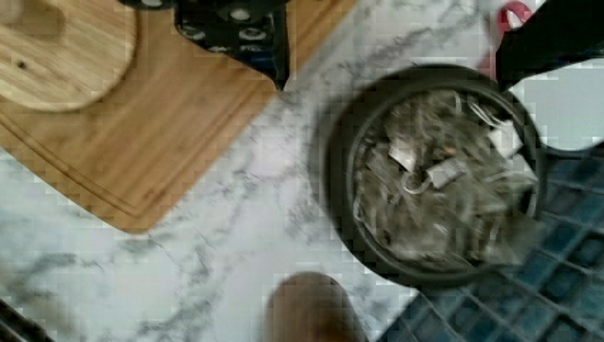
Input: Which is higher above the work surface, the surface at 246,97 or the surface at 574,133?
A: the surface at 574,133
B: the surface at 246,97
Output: A
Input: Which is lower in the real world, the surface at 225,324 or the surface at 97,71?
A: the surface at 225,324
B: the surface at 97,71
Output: A
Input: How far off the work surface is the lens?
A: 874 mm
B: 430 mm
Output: B
